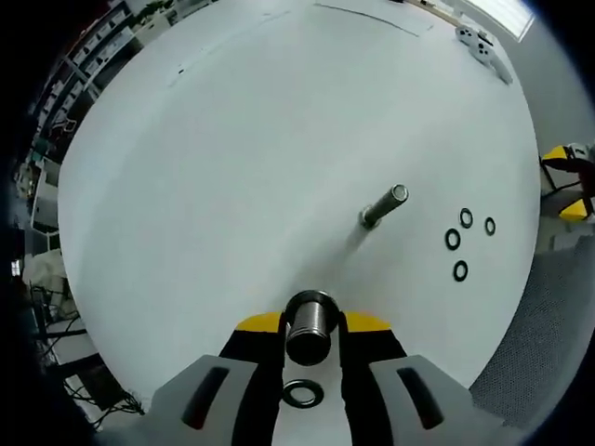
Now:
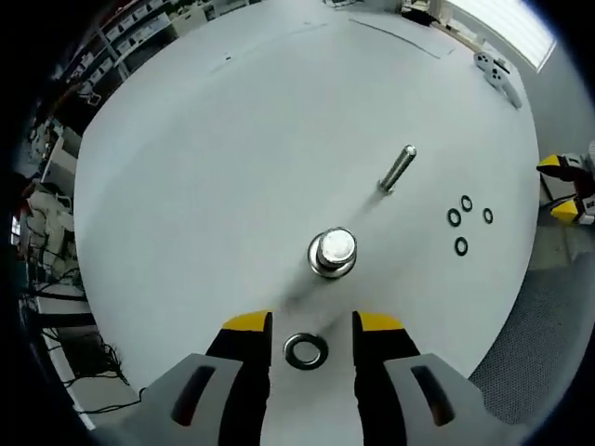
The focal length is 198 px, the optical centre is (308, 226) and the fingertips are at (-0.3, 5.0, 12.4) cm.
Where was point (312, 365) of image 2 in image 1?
[310, 404]
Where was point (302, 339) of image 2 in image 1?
[297, 385]
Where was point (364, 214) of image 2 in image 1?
[350, 248]
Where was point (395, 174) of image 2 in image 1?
[380, 212]
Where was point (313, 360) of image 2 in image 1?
[311, 401]
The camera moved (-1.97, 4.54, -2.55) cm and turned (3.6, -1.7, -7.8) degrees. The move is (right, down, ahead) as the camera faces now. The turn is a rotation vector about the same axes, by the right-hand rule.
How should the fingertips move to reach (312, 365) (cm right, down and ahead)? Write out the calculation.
Same point in image 1: (310, 404)
Lens distortion: too large to triangulate
Estimated depth ≈ 13.6 cm
Right of the camera ≈ 0.4 cm
Down from the camera ≈ 11.8 cm
From the fingertips = (right, down, depth) - fingertips = (0.4, 11.8, 13.6) - (-0.3, 5.0, 12.4) = (0.7, 6.8, 1.2) cm
Between the fingers? no
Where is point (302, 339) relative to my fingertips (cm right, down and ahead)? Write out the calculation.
Same point in image 1: (297, 385)
Lens distortion: too large to triangulate
Estimated depth ≈ 14.2 cm
Right of the camera ≈ -0.5 cm
Down from the camera ≈ 9.2 cm
From the fingertips = (right, down, depth) - fingertips = (-0.5, 9.2, 14.2) - (-0.3, 5.0, 12.4) = (-0.2, 4.2, 1.8) cm
Between the fingers? no
